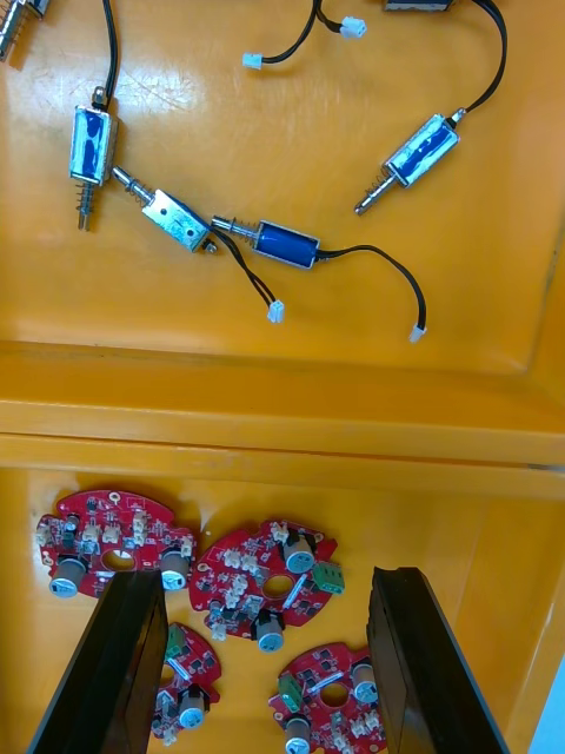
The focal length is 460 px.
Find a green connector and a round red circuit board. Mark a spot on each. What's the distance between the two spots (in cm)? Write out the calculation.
Green connector: at (326, 577), depth ~ 27.2 cm
Round red circuit board: at (138, 533), depth ~ 25.8 cm
Gap in the image plane ~ 11.2 cm
Depth gap = 27.2 - 25.8 = 1.4 cm
Total distance = sqrt(gap in the image plane**2 + depth gap**2) = sqrt(11.2**2 + 1.4**2) = 11.3 cm
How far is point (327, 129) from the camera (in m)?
0.21
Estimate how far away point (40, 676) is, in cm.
30.9
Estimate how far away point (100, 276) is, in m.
0.23
